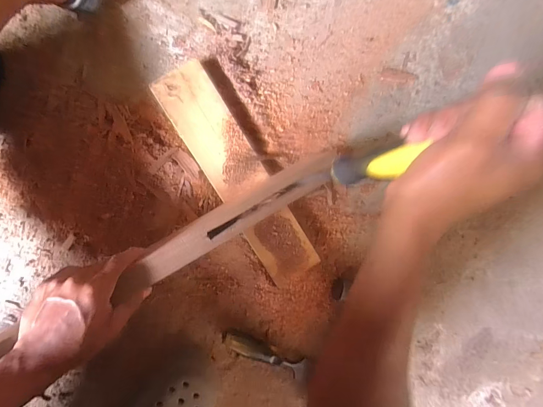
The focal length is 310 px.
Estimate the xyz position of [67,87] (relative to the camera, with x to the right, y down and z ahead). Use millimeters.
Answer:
(-296, -168, 414)

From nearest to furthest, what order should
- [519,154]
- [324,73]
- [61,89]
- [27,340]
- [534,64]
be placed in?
[519,154] < [27,340] < [61,89] < [324,73] < [534,64]

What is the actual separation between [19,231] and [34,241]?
25 mm

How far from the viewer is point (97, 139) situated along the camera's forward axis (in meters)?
0.415

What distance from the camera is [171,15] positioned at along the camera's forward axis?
17.97 inches

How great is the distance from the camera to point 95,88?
1.398 ft

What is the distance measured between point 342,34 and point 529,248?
53.6 cm

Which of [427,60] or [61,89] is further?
[427,60]

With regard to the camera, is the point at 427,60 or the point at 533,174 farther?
the point at 427,60

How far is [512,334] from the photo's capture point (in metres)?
0.657

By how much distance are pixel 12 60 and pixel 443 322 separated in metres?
0.829

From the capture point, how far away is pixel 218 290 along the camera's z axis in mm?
491

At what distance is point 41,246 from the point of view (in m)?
0.418

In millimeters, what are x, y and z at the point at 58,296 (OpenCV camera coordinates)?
(-215, 94, 287)

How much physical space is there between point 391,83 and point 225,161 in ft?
1.062

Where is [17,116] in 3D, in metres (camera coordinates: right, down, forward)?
(-0.355, -0.122, 0.392)

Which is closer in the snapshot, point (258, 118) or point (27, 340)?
point (27, 340)

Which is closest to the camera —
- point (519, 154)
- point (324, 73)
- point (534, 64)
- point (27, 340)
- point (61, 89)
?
point (519, 154)

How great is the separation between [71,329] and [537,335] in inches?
32.91

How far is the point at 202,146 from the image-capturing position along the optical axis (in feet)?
1.475

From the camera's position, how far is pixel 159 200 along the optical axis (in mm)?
456

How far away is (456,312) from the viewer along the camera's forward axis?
2.030 ft

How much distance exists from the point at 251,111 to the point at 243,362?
1.346 feet
